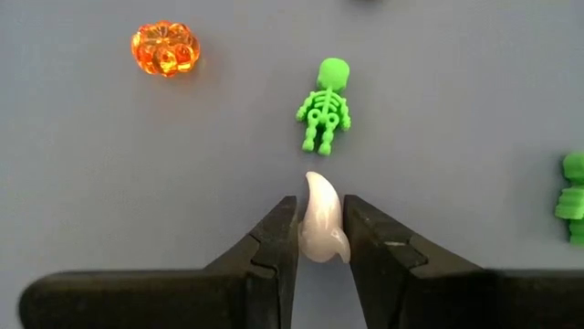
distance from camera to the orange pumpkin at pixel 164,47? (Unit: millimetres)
About 105 millimetres.
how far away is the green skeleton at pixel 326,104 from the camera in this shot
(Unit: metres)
About 0.106 metres.
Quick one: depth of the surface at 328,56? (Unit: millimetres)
About 119 millimetres.
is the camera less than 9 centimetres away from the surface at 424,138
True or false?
False.
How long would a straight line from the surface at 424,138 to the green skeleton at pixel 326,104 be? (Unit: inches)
About 1.7 inches.
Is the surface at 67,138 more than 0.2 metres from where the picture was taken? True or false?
False.
